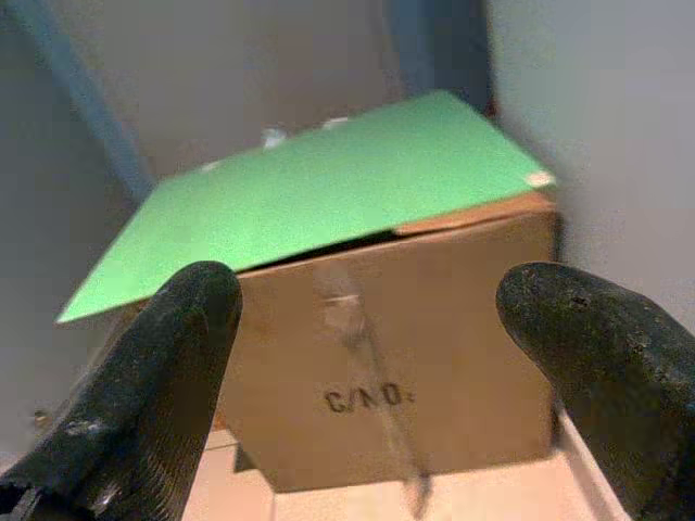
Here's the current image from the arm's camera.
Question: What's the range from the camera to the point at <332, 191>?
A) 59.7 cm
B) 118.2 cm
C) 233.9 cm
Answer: A) 59.7 cm

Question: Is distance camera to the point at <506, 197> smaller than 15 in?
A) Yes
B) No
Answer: B) No

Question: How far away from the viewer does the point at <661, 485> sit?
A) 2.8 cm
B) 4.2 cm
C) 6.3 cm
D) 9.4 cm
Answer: C) 6.3 cm

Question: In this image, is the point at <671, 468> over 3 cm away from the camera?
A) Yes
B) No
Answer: A) Yes

